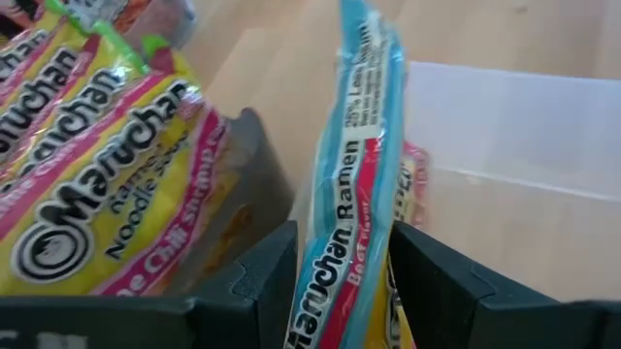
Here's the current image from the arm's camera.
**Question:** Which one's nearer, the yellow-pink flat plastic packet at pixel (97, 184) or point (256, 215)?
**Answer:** yellow-pink flat plastic packet at pixel (97, 184)

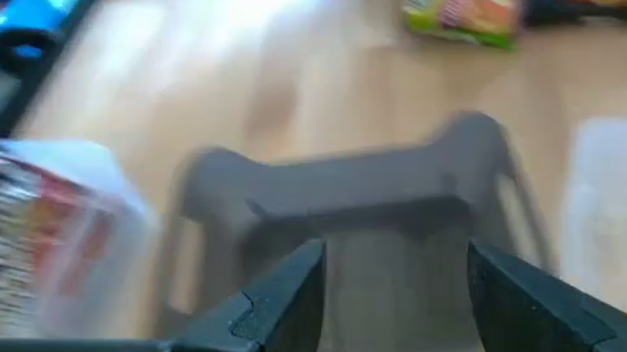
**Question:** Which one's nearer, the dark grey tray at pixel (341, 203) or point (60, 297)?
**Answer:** point (60, 297)

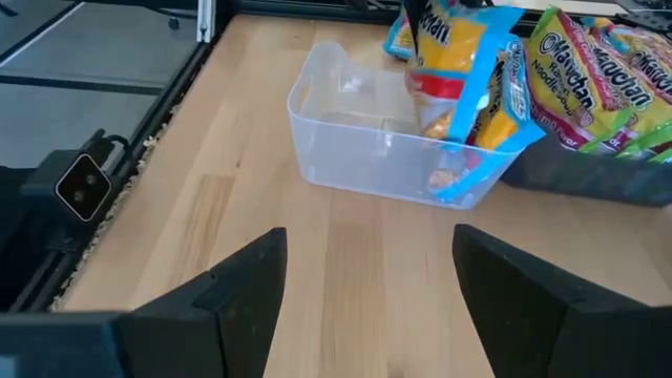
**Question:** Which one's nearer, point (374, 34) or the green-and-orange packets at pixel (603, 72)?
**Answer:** green-and-orange packets at pixel (603, 72)

